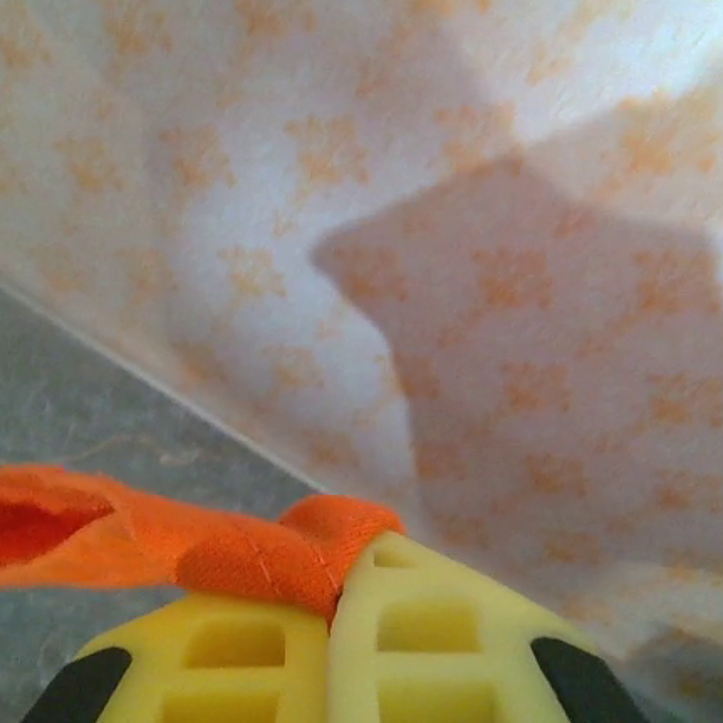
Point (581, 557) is 10 centimeters above the countertop.
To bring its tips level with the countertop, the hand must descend 43 centimeters.
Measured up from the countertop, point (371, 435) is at 8 centimeters.
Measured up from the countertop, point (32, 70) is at 20 centimeters.
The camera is 51 centimeters above the countertop.
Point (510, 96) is 38 centimeters above the countertop.
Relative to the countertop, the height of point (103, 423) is 0 centimeters.
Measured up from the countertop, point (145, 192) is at 17 centimeters.
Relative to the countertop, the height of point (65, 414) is 0 centimeters.
